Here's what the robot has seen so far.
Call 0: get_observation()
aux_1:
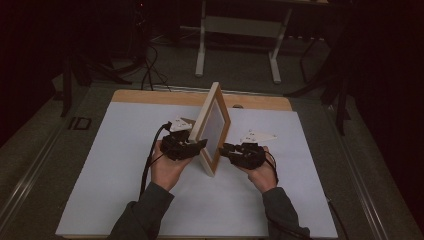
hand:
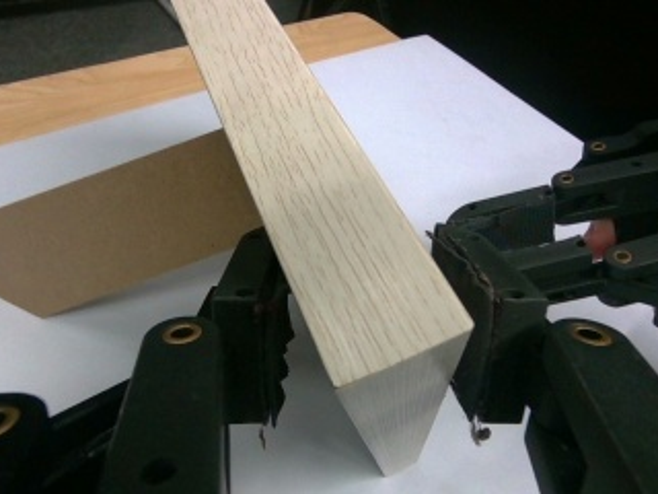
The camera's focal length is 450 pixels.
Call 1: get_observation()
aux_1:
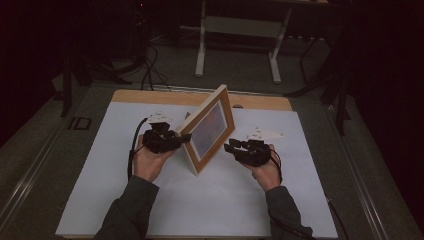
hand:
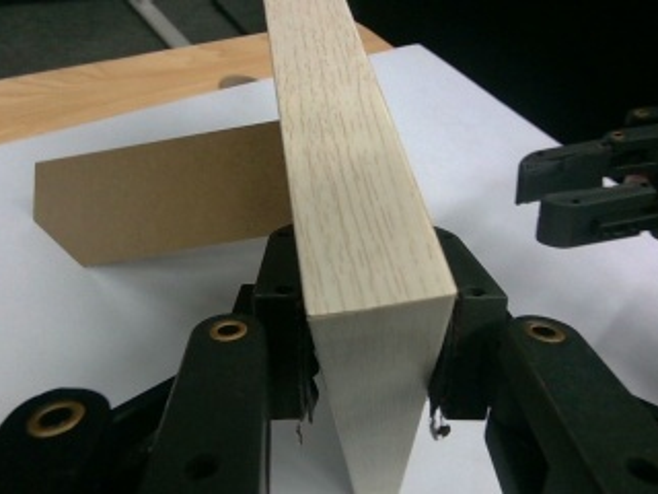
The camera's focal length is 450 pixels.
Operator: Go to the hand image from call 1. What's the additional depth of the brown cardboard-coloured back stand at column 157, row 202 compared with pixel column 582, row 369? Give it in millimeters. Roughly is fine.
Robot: The brown cardboard-coloured back stand at column 157, row 202 is farther by 168 mm.
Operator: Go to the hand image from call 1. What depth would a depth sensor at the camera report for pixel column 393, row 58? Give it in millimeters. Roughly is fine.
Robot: The camera is 526 mm from pixel column 393, row 58.
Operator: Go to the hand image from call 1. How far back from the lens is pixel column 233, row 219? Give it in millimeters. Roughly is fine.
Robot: The depth is 232 mm.
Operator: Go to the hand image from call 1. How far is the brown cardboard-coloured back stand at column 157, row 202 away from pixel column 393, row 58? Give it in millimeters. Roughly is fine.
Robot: 391 mm or so.
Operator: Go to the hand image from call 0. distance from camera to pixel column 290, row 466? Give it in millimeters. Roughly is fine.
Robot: That's 218 mm.
